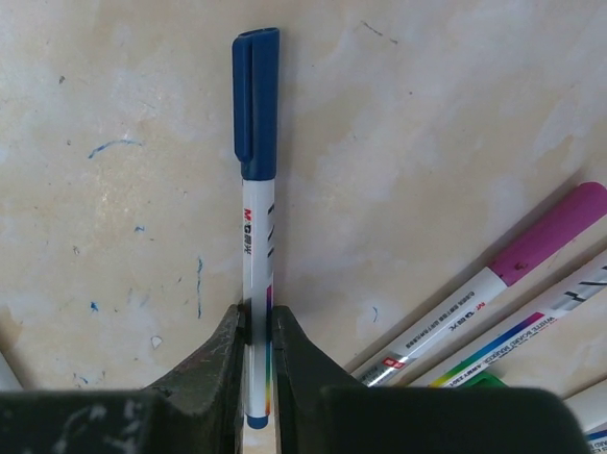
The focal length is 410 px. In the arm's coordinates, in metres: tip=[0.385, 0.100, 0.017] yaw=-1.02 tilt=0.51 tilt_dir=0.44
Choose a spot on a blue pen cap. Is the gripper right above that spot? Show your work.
Blue pen cap: pixel (256, 49)
Going straight down, the gripper lands at: (262, 305)
Error right in the picture ≈ -0.003 m
Error up in the picture ≈ 0.085 m
Picture right, in the arm's axes = (cos(yaw), sin(yaw)) = (cos(-1.02), sin(-1.02)) = (0.523, -0.852)
Picture up, in the arm's axes = (-sin(yaw), cos(yaw)) = (0.852, 0.523)
Move = error right × picture right + error up × picture up = -0.003 × (0.523, -0.852) + 0.085 × (0.852, 0.523) = (0.071, 0.047) m
Target = tip + move = (0.385, 0.100) + (0.071, 0.047) = (0.456, 0.147) m
Length of the move = √(0.071² + 0.047²) = 0.085 m
Lined up (within 0.02 m)? 0.085 ≥ 0.02, so no
